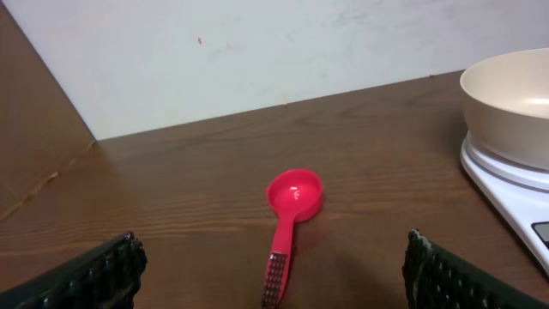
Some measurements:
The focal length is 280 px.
If this photo were rotated 180 degrees, would the bowl @ column 506, row 81 end up left of centre?
Yes.
To drag the bowl @ column 506, row 81 toward the middle of the image, which side of it do you hold, left or right?
Left.
Is the scale @ column 513, row 184 farther from the right or left edge of the photo?
Left.
